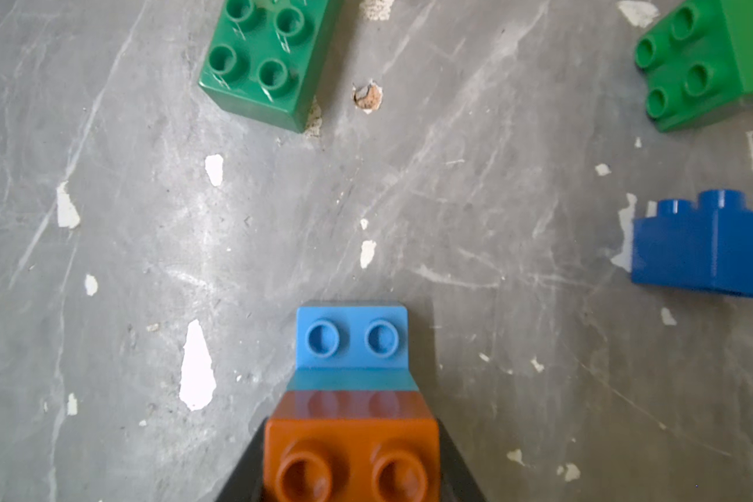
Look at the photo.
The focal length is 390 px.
Going by the hand-eye camera, the hand must shift toward the long light-blue studded brick seen at column 351, row 338 up.
The remaining forward travel before the fingers are even with the long light-blue studded brick seen at column 351, row 338 is 1.9 cm.
